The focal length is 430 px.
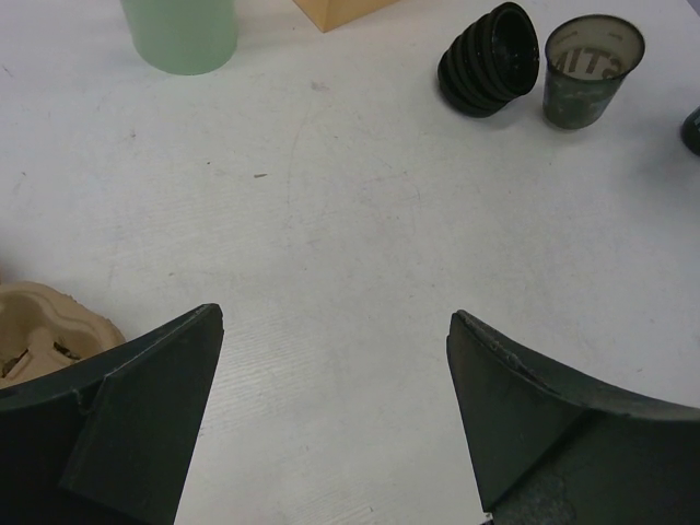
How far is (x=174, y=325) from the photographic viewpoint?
12.1 centimetres

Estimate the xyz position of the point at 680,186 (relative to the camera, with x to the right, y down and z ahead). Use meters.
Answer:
(0.396, -0.096, 0.505)

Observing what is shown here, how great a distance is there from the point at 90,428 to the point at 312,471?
284 millimetres

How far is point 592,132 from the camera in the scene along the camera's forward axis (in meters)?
0.510

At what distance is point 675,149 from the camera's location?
0.526 metres

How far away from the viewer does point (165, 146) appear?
1.319 feet

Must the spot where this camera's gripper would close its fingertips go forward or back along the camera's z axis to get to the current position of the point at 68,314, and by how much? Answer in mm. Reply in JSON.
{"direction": "forward", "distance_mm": 128}

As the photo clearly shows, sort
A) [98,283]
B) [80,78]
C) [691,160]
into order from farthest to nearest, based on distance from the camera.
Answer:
[691,160] > [80,78] > [98,283]

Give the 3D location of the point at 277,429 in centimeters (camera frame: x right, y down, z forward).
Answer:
(-5.5, 12.6, 33.4)

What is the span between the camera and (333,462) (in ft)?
1.095

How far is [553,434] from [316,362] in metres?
0.297

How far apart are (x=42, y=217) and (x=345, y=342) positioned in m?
0.277

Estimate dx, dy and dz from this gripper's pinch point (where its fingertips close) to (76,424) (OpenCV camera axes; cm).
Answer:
(-4.1, 0.9, -7.8)

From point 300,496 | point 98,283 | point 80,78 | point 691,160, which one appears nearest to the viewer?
point 300,496

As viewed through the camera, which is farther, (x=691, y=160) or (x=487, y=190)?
(x=691, y=160)

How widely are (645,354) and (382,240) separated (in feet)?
0.928

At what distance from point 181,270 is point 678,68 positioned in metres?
0.691

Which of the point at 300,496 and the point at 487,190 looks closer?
the point at 300,496

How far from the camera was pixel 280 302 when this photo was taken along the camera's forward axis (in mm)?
370

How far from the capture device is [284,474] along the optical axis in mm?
325

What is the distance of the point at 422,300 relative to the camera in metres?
0.394

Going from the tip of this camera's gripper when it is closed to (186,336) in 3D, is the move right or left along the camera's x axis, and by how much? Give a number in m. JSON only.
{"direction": "left", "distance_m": 0.040}

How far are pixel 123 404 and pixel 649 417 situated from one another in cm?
9.1

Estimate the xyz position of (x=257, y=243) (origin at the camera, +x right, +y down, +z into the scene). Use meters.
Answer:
(-0.081, -0.022, 0.384)

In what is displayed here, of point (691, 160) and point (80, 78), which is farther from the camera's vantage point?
point (691, 160)

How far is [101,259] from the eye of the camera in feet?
1.163

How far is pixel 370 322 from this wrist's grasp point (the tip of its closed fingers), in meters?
0.232
